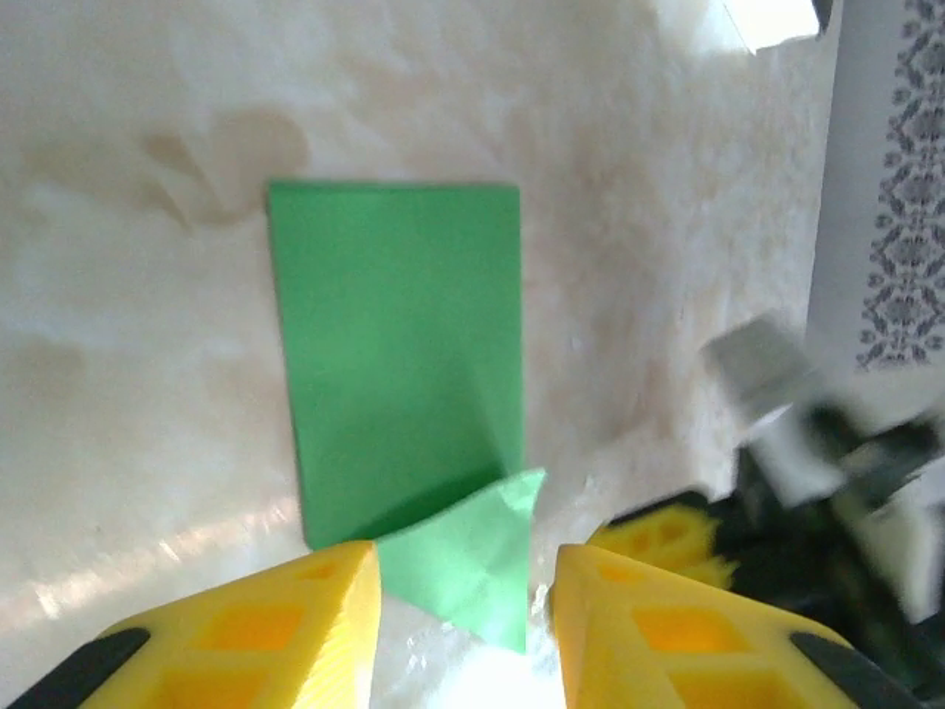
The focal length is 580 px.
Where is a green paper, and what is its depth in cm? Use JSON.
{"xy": [399, 279], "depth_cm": 17.3}
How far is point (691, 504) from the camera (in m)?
0.207
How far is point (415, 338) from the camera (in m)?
0.181
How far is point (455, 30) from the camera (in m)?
0.175
